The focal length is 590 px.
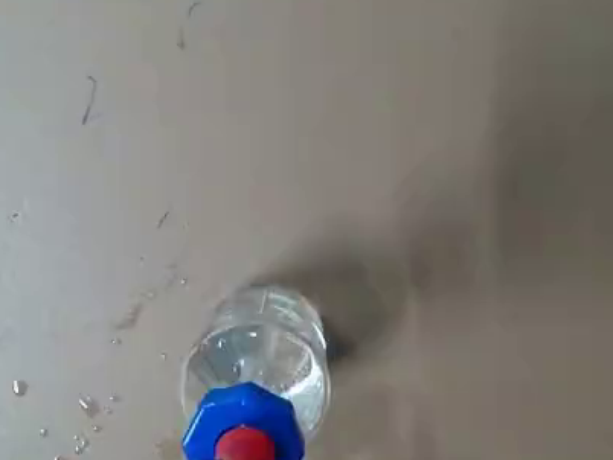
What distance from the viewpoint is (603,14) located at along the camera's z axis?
261 millimetres

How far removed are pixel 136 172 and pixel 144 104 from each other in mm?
30

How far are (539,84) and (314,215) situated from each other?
0.11m

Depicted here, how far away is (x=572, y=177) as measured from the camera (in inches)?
10.59

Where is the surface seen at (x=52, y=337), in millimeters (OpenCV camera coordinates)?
(-121, 51, 271)

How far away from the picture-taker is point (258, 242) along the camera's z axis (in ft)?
0.88

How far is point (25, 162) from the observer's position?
0.853ft

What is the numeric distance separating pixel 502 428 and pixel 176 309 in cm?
16.8

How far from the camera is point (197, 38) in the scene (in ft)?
0.84

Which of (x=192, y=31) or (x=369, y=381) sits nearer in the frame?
(x=192, y=31)

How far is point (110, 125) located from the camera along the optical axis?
25.9 cm

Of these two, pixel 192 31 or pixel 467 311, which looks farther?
pixel 467 311

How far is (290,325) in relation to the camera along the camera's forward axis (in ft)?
0.74

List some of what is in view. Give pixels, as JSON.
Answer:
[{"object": "dropper bottle", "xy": [252, 376]}]

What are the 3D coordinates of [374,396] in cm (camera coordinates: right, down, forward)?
(3.3, 8.1, 28.0)

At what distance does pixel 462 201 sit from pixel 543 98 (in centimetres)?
5.5

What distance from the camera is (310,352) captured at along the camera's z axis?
21.4cm
